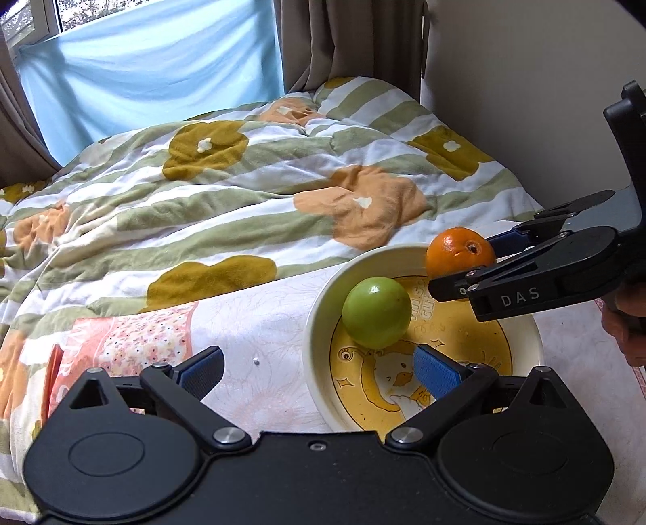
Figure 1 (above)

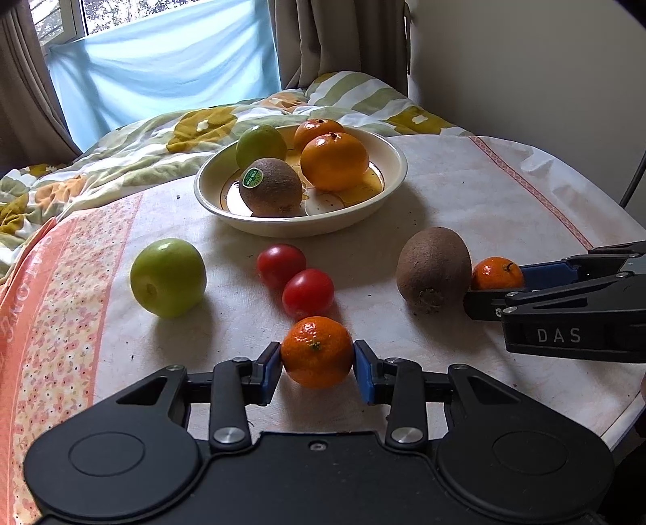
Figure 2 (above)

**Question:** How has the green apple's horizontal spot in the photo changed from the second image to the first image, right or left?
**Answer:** right

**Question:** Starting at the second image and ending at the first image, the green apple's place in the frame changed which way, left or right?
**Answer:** right

